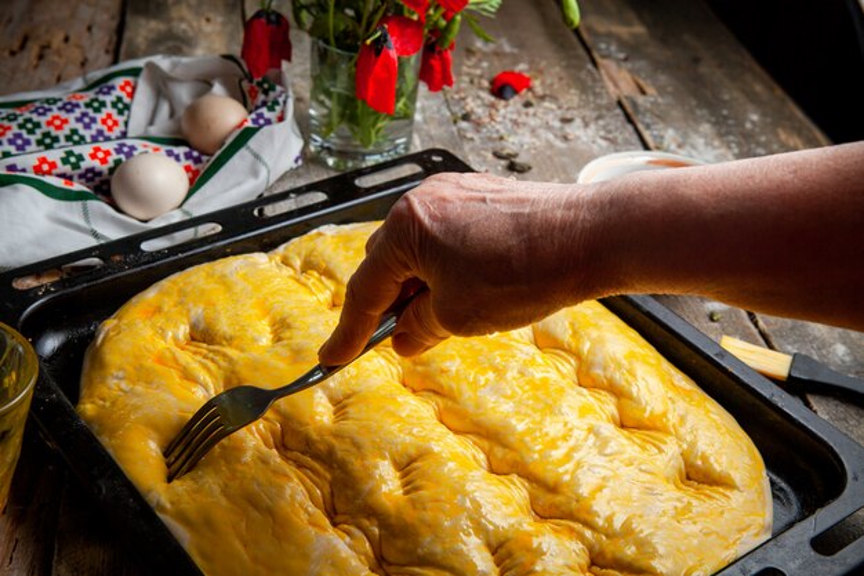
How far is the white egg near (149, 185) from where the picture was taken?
Roughly 93.0 centimetres.
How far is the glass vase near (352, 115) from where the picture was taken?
Roughly 99.7 centimetres.
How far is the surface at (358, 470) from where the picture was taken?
Roughly 72.4 centimetres.
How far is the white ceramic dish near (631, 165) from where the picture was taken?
Roughly 101.2 centimetres.
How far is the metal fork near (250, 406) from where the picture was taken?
Roughly 72.7 centimetres.
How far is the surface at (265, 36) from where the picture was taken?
Roughly 99.7 centimetres.
